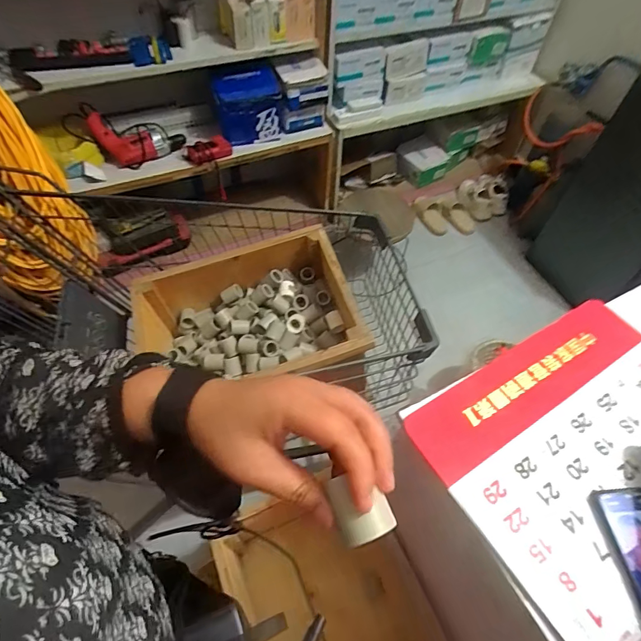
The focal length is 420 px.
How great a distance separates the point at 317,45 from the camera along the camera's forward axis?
1.410m

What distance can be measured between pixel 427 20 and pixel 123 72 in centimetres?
104.1

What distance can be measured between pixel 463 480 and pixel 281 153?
1.381 meters

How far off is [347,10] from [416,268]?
1.029m

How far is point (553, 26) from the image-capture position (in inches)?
67.98

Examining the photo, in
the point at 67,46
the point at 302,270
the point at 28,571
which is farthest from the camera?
the point at 67,46

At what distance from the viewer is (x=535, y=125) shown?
1.827 m

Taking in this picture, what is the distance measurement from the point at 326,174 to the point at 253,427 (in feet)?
5.195

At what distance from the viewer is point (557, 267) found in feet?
5.696

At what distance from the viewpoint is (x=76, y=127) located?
1350mm

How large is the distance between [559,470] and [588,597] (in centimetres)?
13.4

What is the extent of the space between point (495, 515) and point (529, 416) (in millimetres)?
146

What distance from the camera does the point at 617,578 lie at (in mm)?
467

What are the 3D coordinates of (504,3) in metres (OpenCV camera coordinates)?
(0.668, -1.152, 1.542)

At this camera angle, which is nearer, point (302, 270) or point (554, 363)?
point (554, 363)

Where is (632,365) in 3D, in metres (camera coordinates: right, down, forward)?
(0.463, 0.067, 0.629)

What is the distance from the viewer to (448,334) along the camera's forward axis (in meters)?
1.914

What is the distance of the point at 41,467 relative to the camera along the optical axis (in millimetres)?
305

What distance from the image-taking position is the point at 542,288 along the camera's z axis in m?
1.789

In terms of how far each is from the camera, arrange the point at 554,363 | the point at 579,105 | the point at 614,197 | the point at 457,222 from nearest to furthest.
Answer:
the point at 554,363 < the point at 614,197 < the point at 579,105 < the point at 457,222

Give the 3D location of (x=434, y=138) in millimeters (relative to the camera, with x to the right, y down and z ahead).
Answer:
(532, -847, 1983)

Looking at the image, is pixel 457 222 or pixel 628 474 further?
pixel 457 222

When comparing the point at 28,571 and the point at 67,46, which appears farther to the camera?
the point at 67,46
